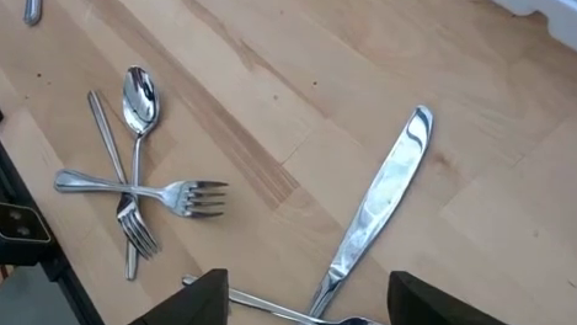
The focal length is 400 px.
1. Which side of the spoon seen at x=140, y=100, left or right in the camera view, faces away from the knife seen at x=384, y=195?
left
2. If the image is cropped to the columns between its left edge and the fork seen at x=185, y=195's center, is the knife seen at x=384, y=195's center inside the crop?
no
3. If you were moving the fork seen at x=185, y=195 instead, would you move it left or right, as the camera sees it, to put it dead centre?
right
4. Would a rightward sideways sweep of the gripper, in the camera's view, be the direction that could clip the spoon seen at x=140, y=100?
no
